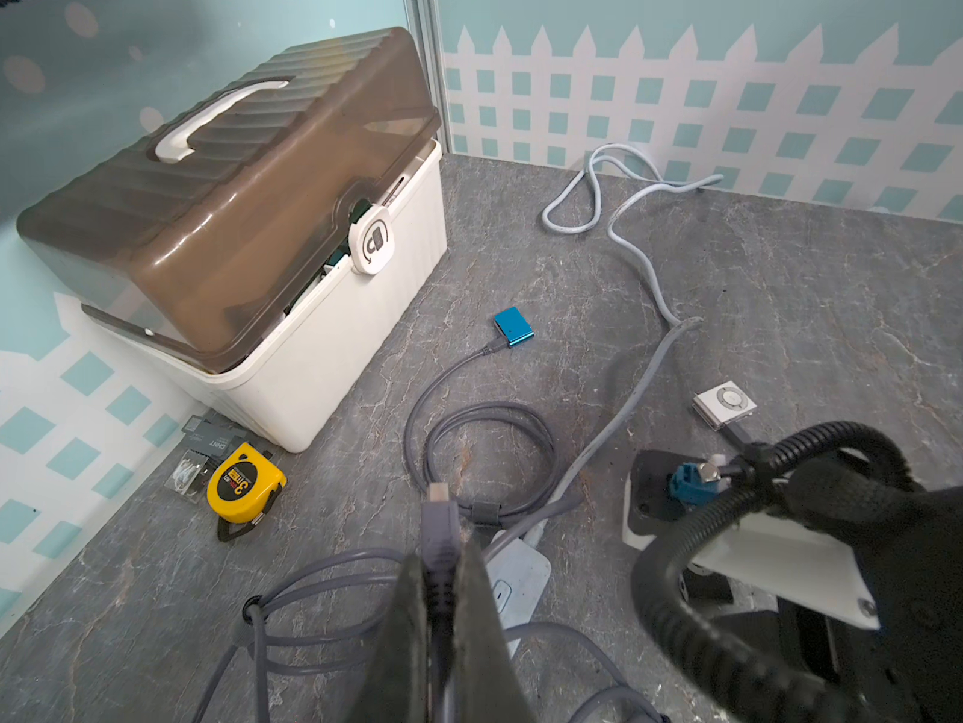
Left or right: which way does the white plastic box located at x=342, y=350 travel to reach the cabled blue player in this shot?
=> right
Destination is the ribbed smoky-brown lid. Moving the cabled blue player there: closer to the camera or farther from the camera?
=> closer
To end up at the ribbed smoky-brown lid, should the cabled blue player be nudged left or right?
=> left
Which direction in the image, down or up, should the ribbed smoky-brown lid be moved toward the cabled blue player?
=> down
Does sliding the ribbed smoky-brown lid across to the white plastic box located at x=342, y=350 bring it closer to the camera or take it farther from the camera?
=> farther
